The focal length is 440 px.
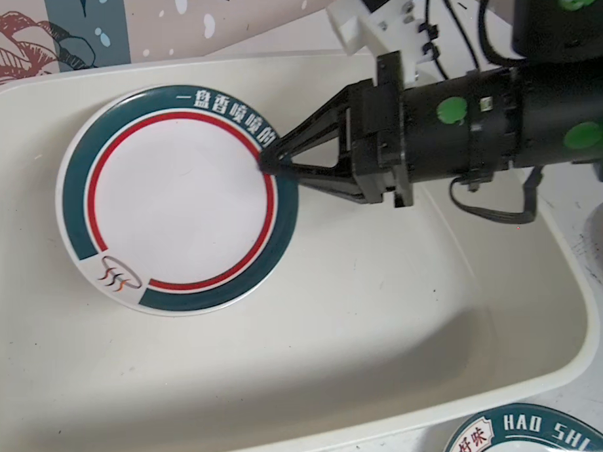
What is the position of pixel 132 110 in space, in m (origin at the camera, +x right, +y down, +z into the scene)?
(-0.135, -0.088, 0.344)

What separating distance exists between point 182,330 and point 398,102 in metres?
0.221

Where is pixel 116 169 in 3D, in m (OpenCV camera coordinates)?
(-0.145, -0.043, 0.331)

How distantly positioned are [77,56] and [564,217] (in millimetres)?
544

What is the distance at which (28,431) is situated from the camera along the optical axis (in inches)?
10.86

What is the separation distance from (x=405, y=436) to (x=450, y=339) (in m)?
0.096

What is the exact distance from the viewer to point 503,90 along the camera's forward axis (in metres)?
0.300

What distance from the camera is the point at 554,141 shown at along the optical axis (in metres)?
0.296

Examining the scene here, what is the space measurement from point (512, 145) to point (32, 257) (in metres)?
0.358

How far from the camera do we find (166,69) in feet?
1.337

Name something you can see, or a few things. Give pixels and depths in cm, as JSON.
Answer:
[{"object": "plastic bin", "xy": [225, 386], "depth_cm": 34.7}, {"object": "white plate", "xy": [177, 200], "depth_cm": 34.6}]

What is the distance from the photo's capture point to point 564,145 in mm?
297

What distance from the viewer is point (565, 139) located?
295mm

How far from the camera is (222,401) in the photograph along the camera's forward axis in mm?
339

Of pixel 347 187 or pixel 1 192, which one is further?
pixel 1 192

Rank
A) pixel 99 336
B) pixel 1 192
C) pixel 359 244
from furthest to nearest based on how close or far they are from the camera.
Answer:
pixel 359 244 → pixel 1 192 → pixel 99 336

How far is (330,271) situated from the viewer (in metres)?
0.438

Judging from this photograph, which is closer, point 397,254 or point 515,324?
point 515,324
